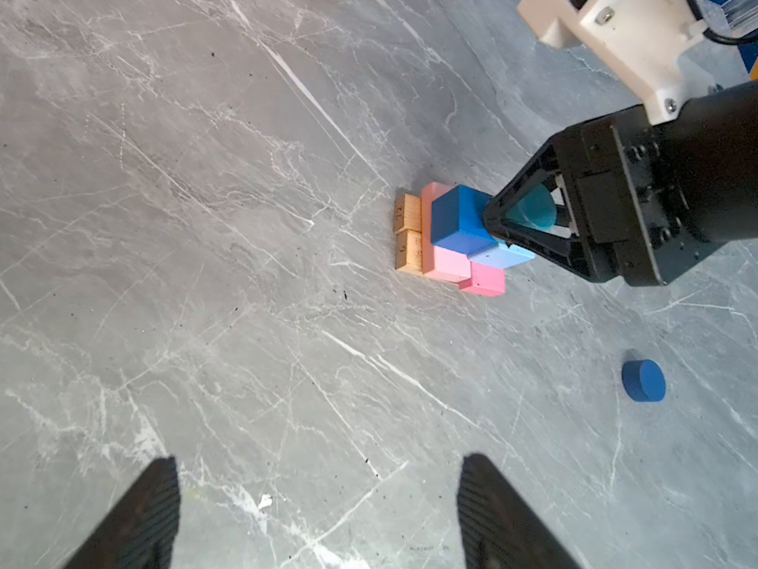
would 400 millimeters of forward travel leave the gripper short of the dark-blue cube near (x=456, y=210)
no

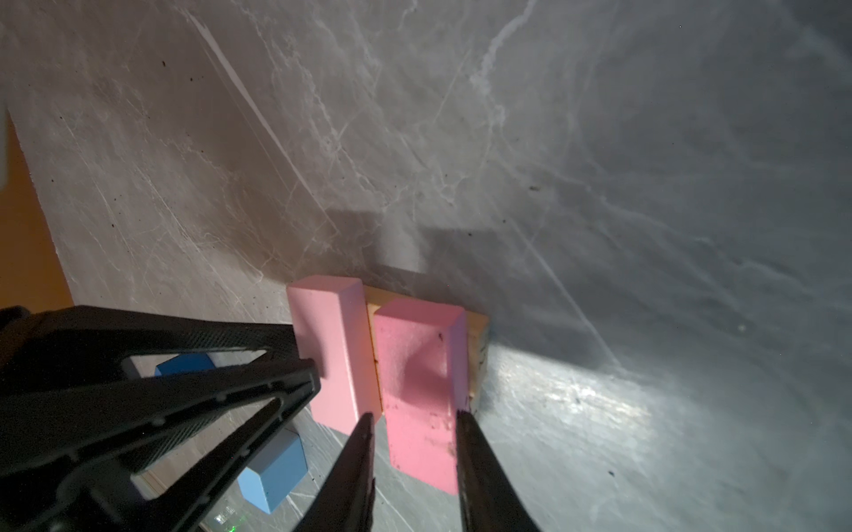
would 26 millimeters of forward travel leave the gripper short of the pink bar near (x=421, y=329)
no

